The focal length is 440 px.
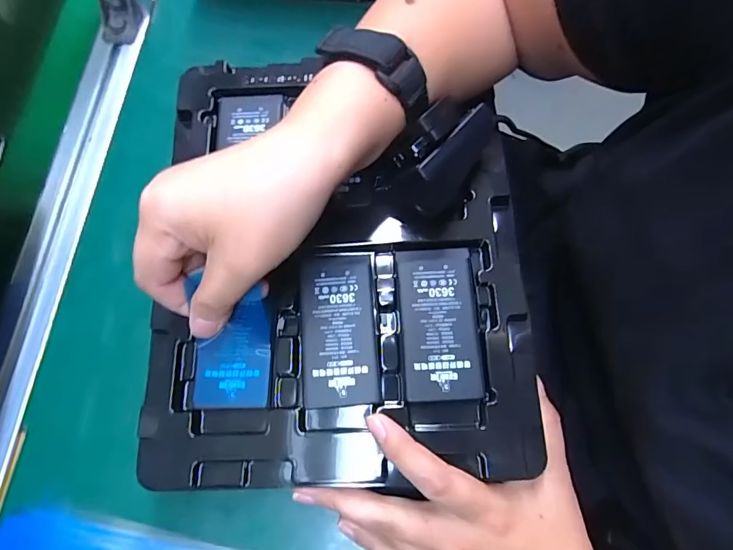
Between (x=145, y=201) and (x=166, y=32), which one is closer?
(x=145, y=201)

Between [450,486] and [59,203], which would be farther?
[59,203]

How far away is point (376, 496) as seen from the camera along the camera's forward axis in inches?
9.33

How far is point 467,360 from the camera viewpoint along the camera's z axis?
24.7 cm

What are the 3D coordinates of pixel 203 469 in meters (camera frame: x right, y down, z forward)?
(-0.087, 0.104, 0.235)

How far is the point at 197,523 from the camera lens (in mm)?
266

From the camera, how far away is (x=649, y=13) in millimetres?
175

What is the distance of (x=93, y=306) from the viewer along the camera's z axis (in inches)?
12.75

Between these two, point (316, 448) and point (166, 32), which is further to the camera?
point (166, 32)

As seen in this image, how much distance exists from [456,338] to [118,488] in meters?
0.231

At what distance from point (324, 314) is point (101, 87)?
0.298m

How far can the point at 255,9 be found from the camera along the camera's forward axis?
39.5 centimetres

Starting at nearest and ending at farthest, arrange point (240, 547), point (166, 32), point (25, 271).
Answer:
point (240, 547) → point (25, 271) → point (166, 32)

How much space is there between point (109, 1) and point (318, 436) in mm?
399

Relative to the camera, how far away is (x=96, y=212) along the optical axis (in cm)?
34.9

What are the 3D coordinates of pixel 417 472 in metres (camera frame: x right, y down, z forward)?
(0.025, 0.097, 0.215)

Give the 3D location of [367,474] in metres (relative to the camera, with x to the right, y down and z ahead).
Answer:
(0.001, 0.103, 0.227)

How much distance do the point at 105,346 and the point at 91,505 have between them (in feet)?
0.338

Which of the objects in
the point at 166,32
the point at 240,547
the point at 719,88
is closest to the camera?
the point at 719,88

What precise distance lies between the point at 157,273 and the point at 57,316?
0.173 meters

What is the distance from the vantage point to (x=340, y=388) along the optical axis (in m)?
0.246

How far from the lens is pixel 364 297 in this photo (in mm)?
262
